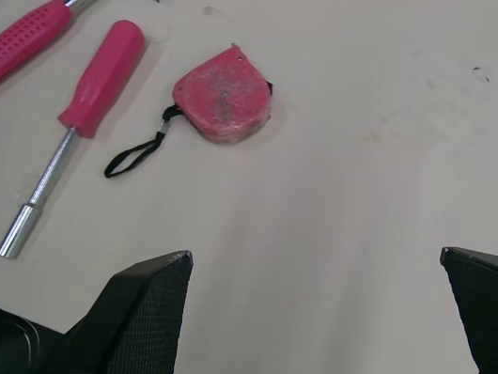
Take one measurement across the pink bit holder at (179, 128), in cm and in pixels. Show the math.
Actual size ≈ 12.7 cm
Opposite edges: (105, 176), (262, 76)
Apparent size = √((262 - 105)² + (176 - 76)²) = 186 px
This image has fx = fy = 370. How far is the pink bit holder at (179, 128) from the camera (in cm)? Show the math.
Distance = focal length × actual size / apparent size = 370 × 12.7 / 186 = 25.3 cm
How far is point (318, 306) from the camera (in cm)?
22.9
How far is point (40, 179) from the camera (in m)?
0.24
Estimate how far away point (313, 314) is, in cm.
22.8
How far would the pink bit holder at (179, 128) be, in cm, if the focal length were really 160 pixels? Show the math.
Distance = focal length × actual size / apparent size = 160 × 12.7 / 186 = 10.9 cm
